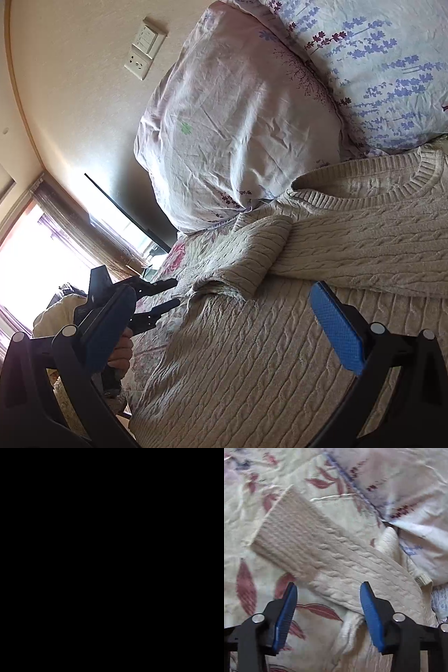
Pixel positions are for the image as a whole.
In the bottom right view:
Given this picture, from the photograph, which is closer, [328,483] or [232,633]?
[232,633]

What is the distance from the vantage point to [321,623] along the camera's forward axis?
5.85 inches

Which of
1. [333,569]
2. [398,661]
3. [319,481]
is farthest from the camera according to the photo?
[319,481]

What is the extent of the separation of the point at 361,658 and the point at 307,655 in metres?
0.067

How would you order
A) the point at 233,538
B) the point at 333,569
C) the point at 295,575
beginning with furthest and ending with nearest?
1. the point at 333,569
2. the point at 295,575
3. the point at 233,538

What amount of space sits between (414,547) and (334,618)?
0.631 ft

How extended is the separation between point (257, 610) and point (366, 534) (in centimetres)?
18.1

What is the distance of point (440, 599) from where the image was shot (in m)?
0.373

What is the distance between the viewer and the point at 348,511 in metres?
0.232

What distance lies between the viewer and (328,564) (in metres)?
0.163

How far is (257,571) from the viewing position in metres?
0.120

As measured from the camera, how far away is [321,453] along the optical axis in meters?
0.201

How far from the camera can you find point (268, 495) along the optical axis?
0.468 ft

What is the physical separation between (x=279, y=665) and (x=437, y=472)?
27.4cm

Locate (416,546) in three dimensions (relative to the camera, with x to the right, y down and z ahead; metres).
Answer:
(0.139, -0.021, 0.259)

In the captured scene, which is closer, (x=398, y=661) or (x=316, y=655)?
(x=398, y=661)

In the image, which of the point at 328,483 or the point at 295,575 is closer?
the point at 295,575

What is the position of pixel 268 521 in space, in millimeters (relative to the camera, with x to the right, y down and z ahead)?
(-58, -32, 131)

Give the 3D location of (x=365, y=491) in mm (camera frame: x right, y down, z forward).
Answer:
(44, -100, 226)

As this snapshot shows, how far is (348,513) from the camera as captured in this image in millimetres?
230

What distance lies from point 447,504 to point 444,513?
16mm

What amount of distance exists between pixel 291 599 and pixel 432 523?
0.230 m

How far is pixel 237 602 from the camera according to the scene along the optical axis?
10.1 centimetres
